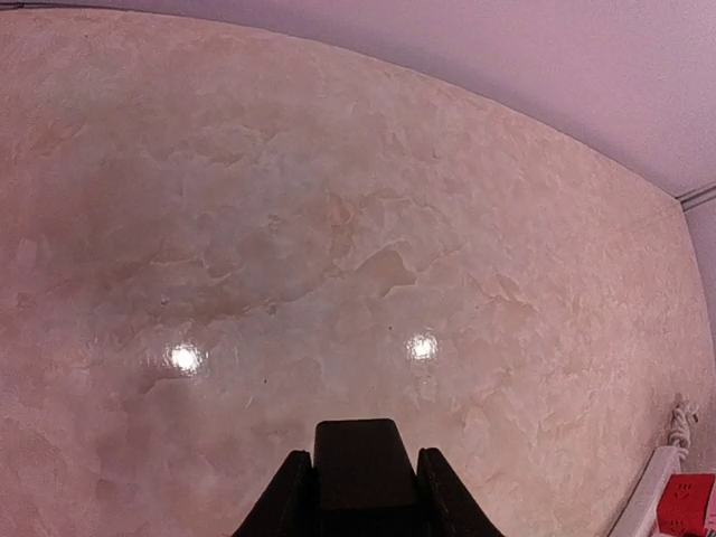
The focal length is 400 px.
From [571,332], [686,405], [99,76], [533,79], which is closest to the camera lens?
[99,76]

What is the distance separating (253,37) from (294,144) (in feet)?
0.339

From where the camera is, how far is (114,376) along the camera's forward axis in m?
0.164

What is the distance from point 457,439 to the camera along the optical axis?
0.239m

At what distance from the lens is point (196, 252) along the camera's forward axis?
0.201m

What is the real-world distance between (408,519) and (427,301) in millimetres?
195

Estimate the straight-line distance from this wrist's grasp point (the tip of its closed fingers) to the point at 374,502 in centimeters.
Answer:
2.4

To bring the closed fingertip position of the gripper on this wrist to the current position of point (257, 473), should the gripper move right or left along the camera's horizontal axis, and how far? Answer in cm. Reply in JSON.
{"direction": "left", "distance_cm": 5.4}

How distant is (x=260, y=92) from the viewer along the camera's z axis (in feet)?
0.813

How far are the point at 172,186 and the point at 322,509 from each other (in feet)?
0.632

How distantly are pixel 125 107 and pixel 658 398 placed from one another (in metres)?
0.619

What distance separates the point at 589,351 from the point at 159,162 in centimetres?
38.5

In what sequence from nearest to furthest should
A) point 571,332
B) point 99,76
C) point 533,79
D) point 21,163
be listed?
point 21,163 < point 99,76 < point 571,332 < point 533,79

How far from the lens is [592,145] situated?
48.5cm

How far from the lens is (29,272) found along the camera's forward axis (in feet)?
0.508

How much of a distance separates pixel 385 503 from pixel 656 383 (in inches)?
19.66

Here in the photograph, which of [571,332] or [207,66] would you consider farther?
[571,332]

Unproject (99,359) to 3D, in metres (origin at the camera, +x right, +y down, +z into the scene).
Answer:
(-0.128, 0.044, 0.162)

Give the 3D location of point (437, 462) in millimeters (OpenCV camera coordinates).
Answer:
(18, 44, 82)

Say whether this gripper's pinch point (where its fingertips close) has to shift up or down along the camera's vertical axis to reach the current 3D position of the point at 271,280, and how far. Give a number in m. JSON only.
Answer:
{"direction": "up", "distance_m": 0.045}

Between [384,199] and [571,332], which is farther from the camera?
[571,332]

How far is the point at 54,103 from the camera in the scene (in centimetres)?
18.0

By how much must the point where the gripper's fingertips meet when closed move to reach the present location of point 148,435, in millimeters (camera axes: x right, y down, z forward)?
(-105, 31, 69)

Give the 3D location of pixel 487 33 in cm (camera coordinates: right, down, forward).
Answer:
(11.5, -21.3, 30.0)

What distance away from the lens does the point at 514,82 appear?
365mm

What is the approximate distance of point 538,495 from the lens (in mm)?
257

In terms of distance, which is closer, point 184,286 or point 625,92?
point 184,286
